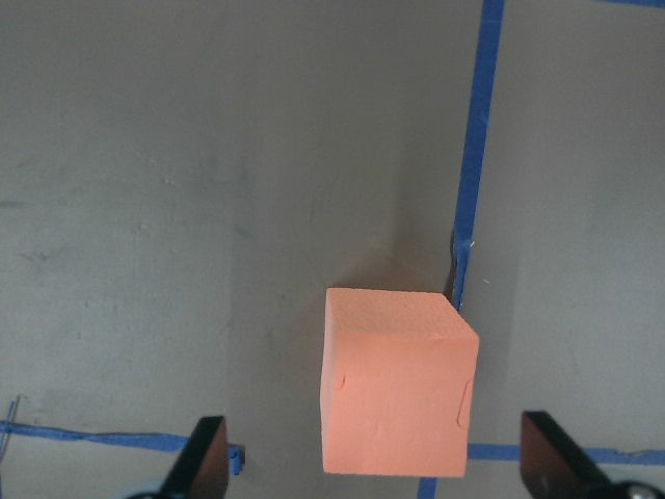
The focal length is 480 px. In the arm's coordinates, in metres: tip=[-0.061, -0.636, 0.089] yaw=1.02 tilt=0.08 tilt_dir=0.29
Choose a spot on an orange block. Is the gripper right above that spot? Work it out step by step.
Orange block: at (400, 350)
Spot straight below the gripper: (360, 384)
Error right in the picture ~ 0.016 m
Error up in the picture ~ 0.014 m
Picture right, in the arm's axes = (cos(yaw), sin(yaw)) = (cos(1.02), sin(1.02)) = (0.523, 0.852)
Picture up, in the arm's axes = (-sin(yaw), cos(yaw)) = (-0.852, 0.523)
Move = error right * picture right + error up * picture up = 0.016 * (0.523, 0.852) + 0.014 * (-0.852, 0.523) = (-0.004, 0.021) m
Target = tip + move = (-0.061, -0.636) + (-0.004, 0.021) = (-0.065, -0.615) m
Length of the move = sqrt((-0.004)**2 + 0.021**2) = 0.021 m
Lined up (within 0.02 m)? 0.021 >= 0.02, so no
